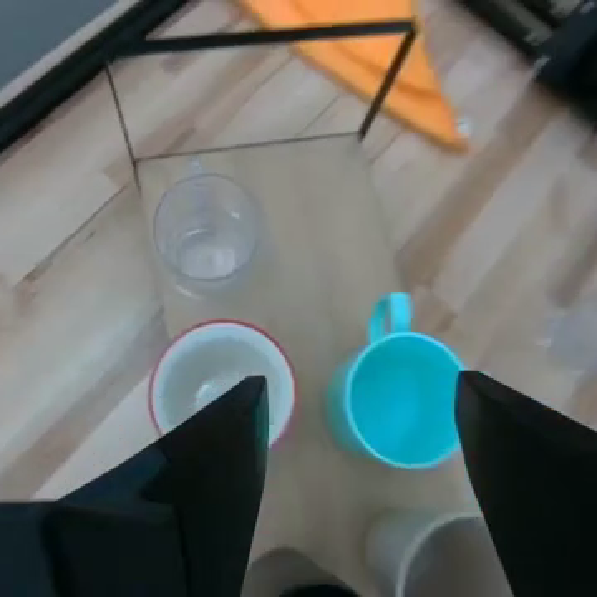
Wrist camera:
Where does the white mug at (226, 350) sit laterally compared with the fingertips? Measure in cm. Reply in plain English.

The TCP must translate sideways to align with the white mug at (226, 350), by 6.0 cm to the left.

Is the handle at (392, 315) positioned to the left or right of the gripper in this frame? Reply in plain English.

The lateral correction needed for the handle at (392, 315) is to the right.

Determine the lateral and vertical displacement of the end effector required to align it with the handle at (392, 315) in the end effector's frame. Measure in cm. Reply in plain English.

To line the gripper up with the handle at (392, 315) in its own frame, it should move 4.5 cm to the right and 7.8 cm down.

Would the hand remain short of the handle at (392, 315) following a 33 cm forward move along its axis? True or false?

false

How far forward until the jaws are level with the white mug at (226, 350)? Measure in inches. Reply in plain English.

Looking down the gripper's axis, the fingertips are behind the white mug at (226, 350) by 7.6 in.

